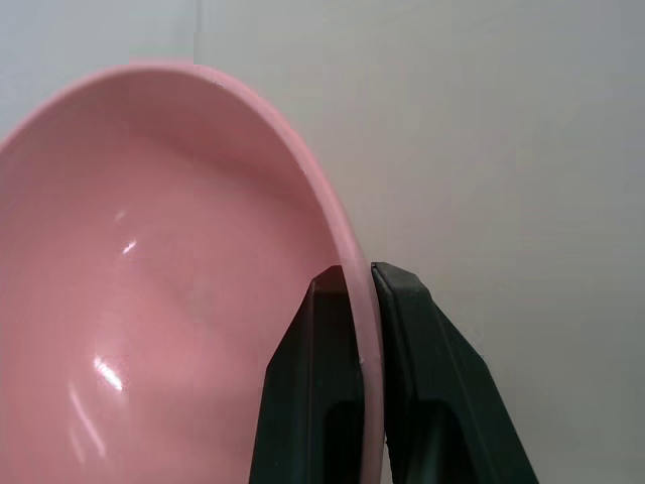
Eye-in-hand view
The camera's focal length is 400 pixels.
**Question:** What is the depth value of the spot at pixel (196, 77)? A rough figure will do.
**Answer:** Approximately 10 centimetres

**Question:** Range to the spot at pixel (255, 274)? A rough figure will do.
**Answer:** Approximately 13 centimetres

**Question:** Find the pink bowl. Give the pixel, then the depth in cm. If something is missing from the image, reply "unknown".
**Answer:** (152, 304), 14 centimetres

